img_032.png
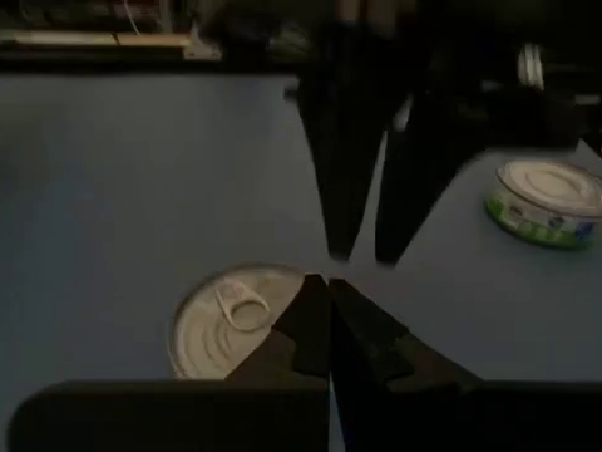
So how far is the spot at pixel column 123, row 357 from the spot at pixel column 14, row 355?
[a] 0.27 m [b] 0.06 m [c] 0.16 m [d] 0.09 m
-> [b]
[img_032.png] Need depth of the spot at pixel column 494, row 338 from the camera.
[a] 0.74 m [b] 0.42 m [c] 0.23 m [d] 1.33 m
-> [c]
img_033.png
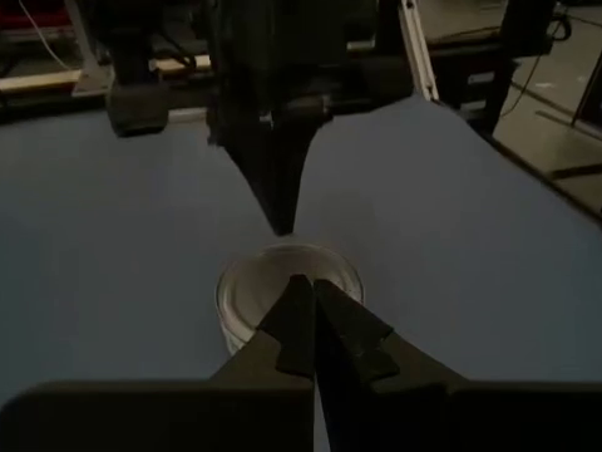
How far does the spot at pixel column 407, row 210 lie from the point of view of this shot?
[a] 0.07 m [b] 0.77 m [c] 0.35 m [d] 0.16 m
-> [c]
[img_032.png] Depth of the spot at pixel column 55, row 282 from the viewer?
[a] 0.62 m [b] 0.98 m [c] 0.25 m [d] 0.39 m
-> [c]
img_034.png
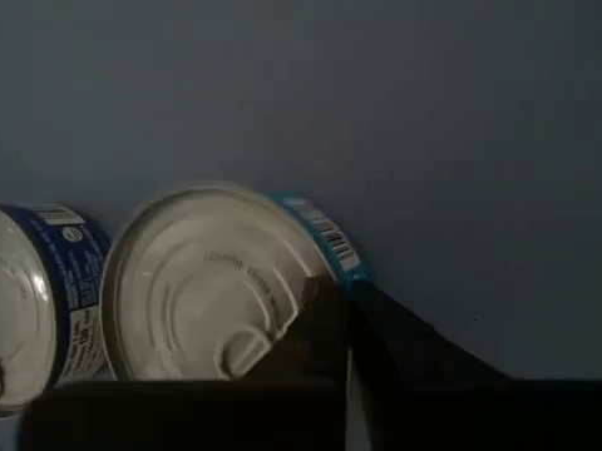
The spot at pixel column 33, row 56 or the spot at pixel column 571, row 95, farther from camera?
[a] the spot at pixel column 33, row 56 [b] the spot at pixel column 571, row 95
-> [a]
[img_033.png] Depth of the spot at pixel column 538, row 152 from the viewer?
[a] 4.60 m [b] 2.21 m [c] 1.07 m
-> [b]
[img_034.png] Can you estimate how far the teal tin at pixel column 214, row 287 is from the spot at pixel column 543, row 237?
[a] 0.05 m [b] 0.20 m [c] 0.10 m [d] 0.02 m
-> [c]
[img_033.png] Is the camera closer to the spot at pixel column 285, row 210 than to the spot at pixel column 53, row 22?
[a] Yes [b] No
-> [a]
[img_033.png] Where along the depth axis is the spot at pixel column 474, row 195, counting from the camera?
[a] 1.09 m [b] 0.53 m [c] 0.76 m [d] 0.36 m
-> [d]
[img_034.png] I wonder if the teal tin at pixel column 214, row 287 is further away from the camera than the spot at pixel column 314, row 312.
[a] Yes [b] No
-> [a]
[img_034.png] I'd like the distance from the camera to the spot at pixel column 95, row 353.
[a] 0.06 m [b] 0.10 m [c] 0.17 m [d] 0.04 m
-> [c]
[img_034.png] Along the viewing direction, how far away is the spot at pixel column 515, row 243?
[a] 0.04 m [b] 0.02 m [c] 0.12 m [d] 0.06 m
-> [c]
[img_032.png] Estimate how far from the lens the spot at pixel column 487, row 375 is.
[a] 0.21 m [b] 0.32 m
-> [a]
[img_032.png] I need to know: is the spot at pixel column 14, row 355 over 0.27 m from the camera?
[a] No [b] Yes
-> [a]
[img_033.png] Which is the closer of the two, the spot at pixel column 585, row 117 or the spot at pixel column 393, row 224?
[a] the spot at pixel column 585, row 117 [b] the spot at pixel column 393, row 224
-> [b]
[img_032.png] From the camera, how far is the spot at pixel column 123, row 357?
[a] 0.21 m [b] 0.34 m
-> [a]
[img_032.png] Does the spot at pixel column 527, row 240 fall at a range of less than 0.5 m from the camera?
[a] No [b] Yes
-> [b]
